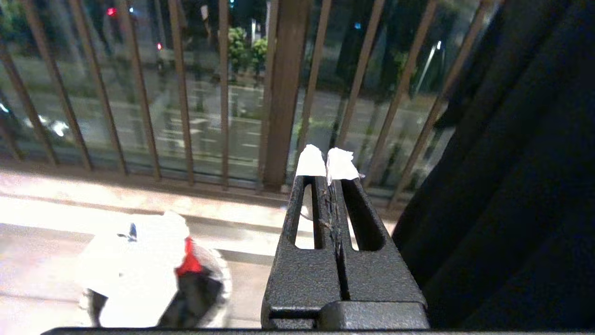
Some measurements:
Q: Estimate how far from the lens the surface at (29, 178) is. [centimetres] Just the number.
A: 107.5
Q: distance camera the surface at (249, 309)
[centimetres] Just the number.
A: 107.8
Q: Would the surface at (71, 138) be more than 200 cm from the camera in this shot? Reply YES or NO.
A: NO.
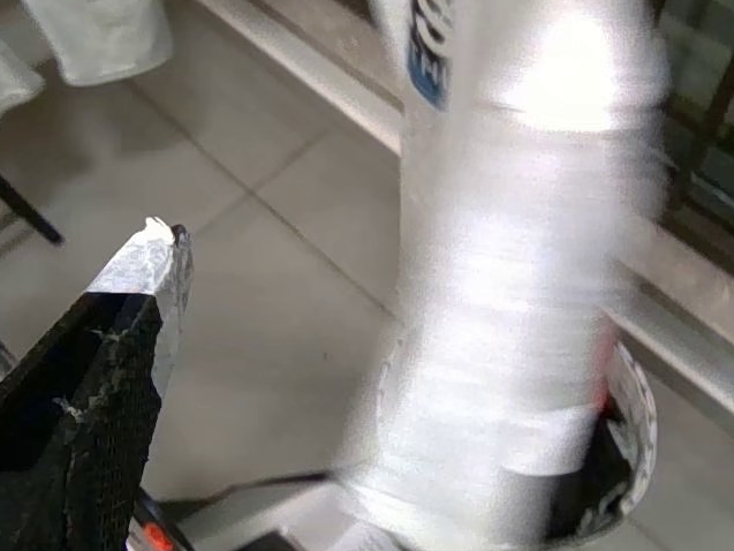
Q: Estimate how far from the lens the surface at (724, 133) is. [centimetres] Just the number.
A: 95.9
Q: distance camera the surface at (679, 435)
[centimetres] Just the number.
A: 116.6
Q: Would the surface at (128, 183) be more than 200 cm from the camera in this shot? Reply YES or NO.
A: NO.
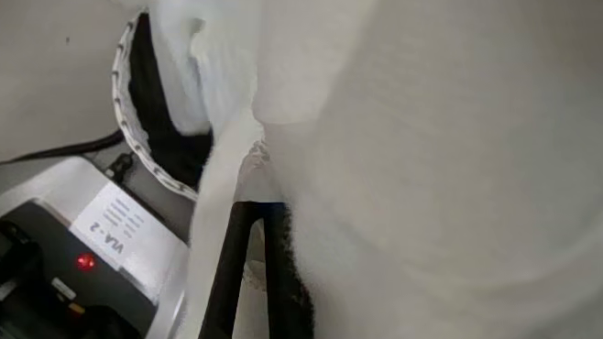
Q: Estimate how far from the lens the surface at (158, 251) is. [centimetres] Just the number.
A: 92.2
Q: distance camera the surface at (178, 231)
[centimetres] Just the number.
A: 96.4
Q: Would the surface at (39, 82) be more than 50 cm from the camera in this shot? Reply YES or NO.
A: YES.
